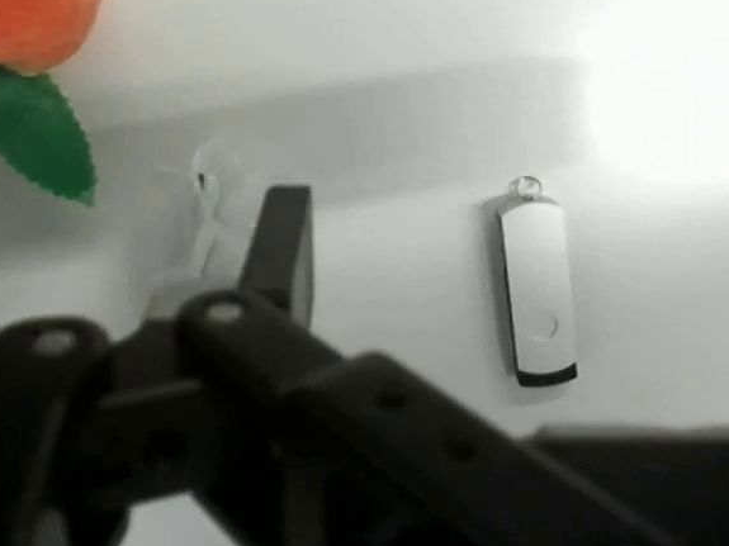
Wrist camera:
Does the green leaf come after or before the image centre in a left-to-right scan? before
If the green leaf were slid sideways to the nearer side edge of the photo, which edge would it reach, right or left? left
